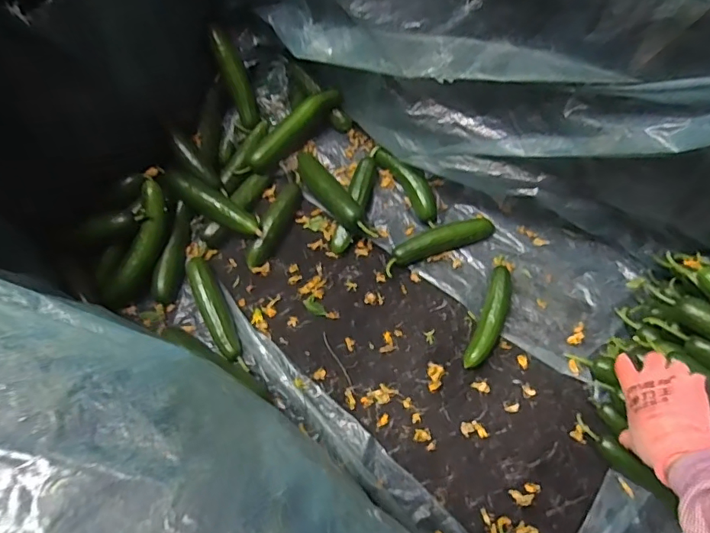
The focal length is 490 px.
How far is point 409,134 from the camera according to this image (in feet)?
2.21

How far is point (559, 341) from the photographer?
667mm

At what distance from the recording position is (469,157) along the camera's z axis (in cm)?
67.1

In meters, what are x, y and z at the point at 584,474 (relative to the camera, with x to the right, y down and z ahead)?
(0.290, 0.263, 0.618)

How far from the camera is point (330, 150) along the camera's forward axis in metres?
0.80

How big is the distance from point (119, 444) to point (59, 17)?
464 mm

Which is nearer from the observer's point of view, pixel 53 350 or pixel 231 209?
pixel 53 350

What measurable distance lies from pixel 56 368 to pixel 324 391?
0.46m

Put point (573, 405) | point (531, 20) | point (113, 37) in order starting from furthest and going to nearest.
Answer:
point (573, 405) > point (113, 37) > point (531, 20)

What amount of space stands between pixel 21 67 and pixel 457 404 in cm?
66.6

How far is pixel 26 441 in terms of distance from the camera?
205 mm

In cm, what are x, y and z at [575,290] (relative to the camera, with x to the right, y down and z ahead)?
(31.4, 3.4, 69.7)

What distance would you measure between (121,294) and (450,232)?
484 mm

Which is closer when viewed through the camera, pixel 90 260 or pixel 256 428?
pixel 256 428

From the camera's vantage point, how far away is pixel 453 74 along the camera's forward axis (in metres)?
0.56

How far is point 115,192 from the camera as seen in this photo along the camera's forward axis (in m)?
0.71

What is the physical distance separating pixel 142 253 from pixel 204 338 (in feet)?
0.49

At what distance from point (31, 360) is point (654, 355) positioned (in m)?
0.60

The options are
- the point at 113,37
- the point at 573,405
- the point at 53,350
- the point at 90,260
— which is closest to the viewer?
the point at 53,350

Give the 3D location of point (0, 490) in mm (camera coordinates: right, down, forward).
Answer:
(-139, 88, 192)

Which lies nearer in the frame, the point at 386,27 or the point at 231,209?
the point at 386,27

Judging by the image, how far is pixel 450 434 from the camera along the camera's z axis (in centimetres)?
63.3

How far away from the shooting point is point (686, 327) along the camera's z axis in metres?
0.57
